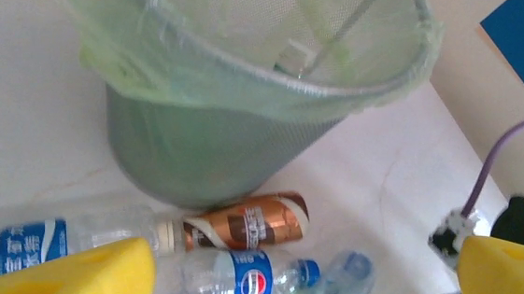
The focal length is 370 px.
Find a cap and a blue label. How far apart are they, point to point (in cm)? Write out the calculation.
Cap: pixel (310, 270), depth ≈ 41.1 cm
Blue label: pixel (252, 264), depth ≈ 36.4 cm
Gap across the image ≈ 6.4 cm
Depth gap = 41.1 - 36.4 = 4.7 cm
Total distance = √(gap across the image² + depth gap²) = √(6.4² + 4.7²) = 7.9 cm
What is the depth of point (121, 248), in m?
0.08
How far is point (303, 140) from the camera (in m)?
0.29
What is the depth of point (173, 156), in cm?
31.2
